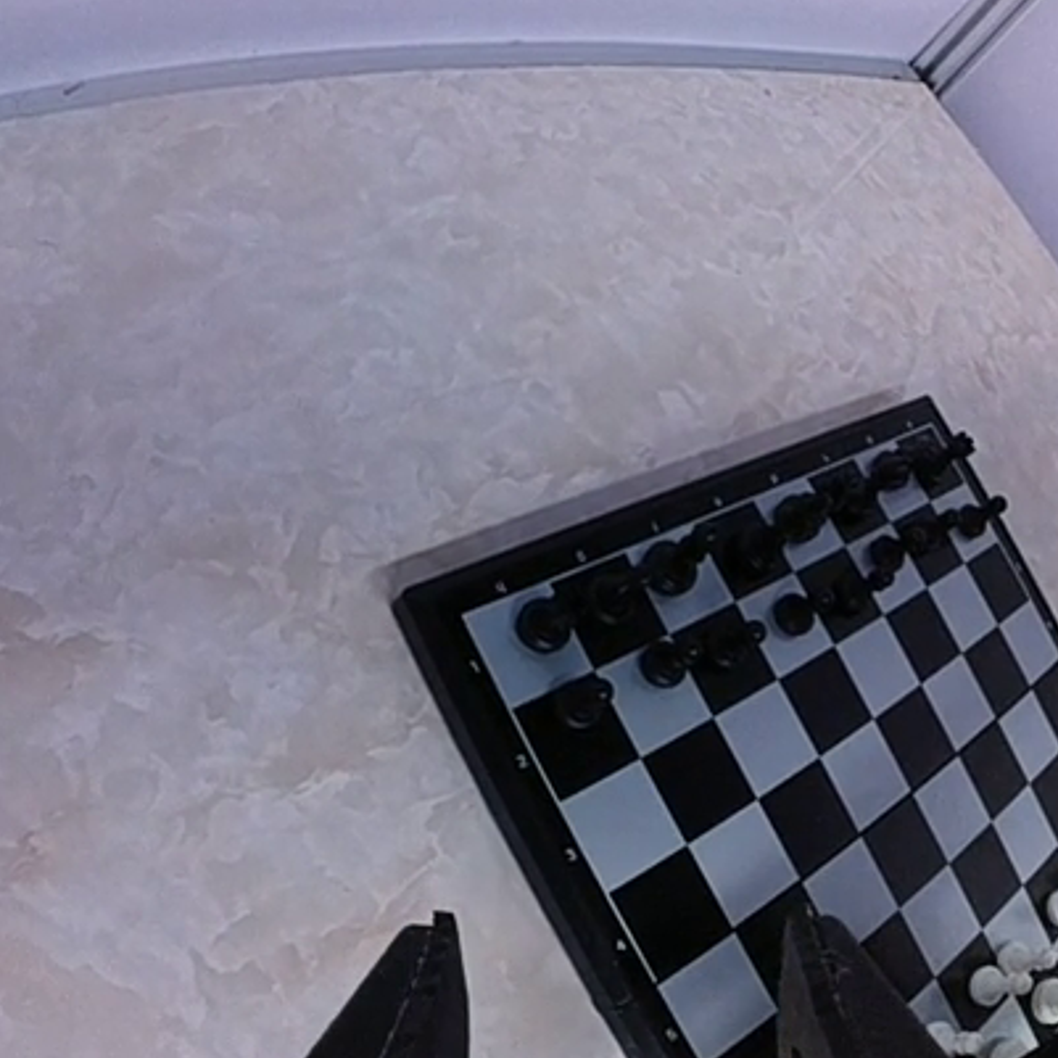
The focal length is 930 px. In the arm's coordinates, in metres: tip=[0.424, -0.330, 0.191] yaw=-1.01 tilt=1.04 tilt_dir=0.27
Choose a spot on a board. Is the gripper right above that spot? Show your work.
Board: at (903, 769)
Spot straight below the gripper: (346, 967)
Gap right in the picture ≈ 0.196 m
Gap up in the picture ≈ 0.070 m
Picture right, in the arm's axes = (cos(yaw), sin(yaw)) = (cos(-1.01), sin(-1.01)) = (0.532, -0.847)
Picture up, in the arm's axes = (-sin(yaw), cos(yaw)) = (0.847, 0.532)
Move = gap right * picture right + gap up * picture up = 0.196 * (0.532, -0.847) + 0.070 * (0.847, 0.532) = (0.164, -0.129) m
New position = tip + move = (0.424, -0.330) + (0.164, -0.129) = (0.588, -0.459) m
Distance to move = sqrt(0.164^2 + (-0.129)^2) = 0.209 m
Lined up (within 0.02 m)? 0.209 >= 0.02, so no
